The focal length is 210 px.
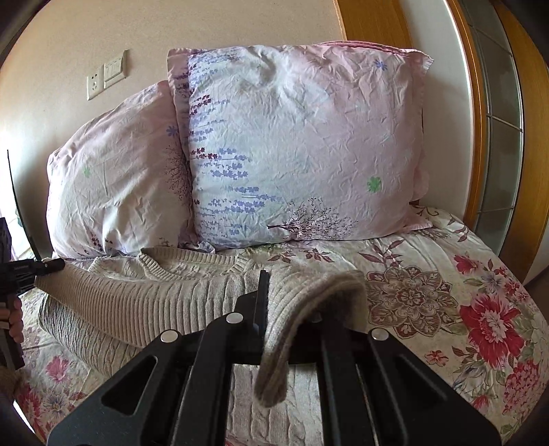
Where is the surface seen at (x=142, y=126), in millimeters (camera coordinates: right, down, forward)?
(-233, -170, 291)

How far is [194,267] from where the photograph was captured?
33.3 cm

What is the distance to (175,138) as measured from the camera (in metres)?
0.328

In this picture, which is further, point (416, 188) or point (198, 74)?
point (416, 188)

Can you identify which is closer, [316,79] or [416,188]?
[316,79]

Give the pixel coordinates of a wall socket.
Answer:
(95, 84)

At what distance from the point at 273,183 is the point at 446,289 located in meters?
0.293

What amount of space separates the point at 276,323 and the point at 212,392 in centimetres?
3.9

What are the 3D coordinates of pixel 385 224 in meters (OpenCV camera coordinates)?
(0.187, 0.003, 0.321)

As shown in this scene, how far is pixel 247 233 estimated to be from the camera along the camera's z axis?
34.7 cm

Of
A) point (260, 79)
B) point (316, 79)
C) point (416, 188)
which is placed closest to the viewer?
point (316, 79)

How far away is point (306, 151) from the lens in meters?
0.271

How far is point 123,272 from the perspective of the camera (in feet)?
1.049

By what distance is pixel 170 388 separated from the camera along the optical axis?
0.045m

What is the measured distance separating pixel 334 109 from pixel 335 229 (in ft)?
0.600

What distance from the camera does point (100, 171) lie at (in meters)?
0.289

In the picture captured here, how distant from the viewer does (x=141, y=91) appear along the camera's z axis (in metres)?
0.302

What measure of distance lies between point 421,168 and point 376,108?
15.3cm
